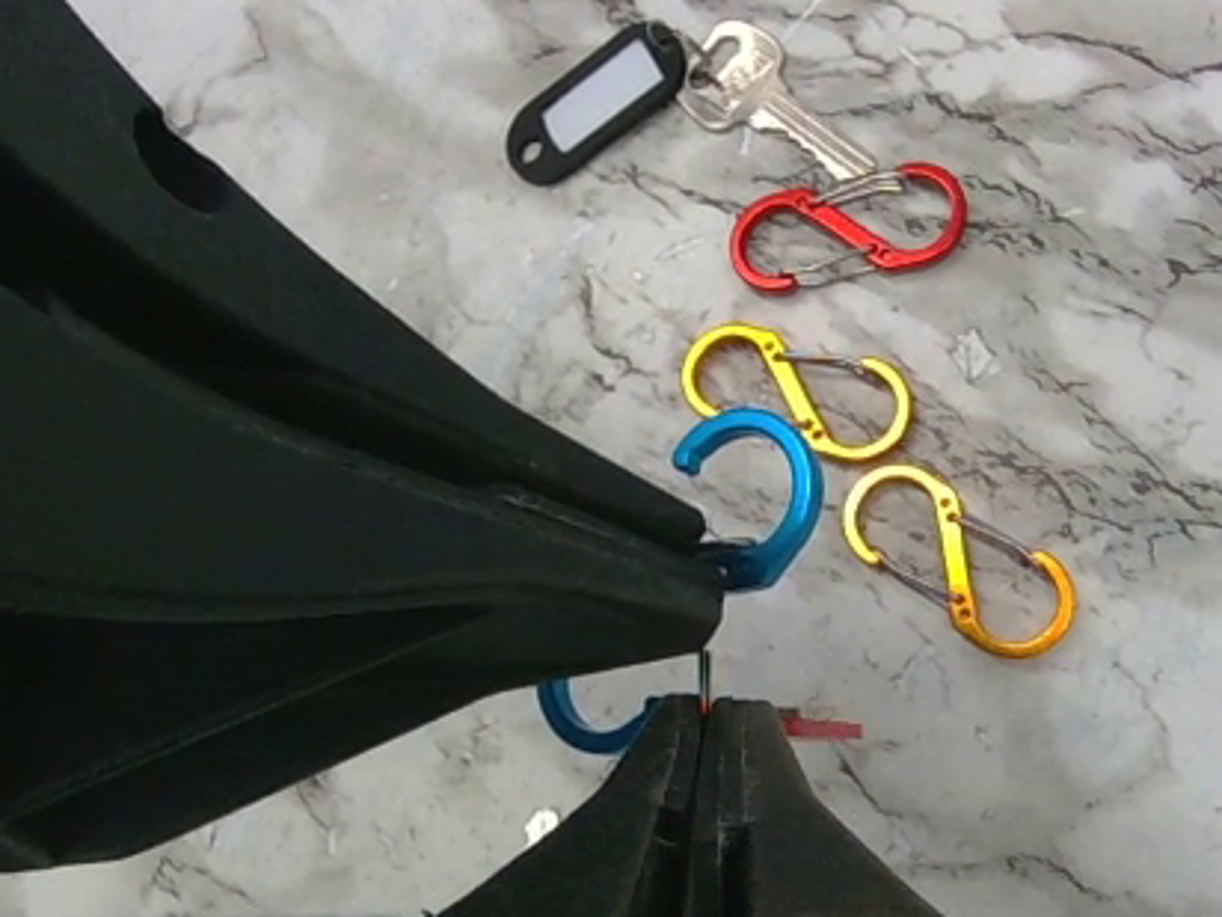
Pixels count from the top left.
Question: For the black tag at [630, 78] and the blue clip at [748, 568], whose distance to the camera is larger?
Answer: the black tag

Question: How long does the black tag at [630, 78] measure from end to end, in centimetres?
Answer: 4.9 centimetres

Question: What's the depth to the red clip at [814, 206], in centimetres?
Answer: 24.8 centimetres

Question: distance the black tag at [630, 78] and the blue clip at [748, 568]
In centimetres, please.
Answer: 16.9 centimetres

